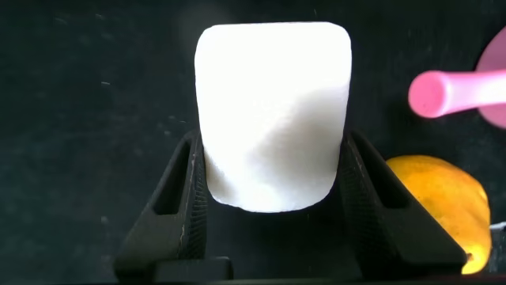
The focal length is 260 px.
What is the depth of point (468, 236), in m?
0.131
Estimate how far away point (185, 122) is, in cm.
18.1
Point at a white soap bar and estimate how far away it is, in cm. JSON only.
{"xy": [273, 67], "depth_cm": 8.3}
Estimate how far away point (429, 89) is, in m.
0.122
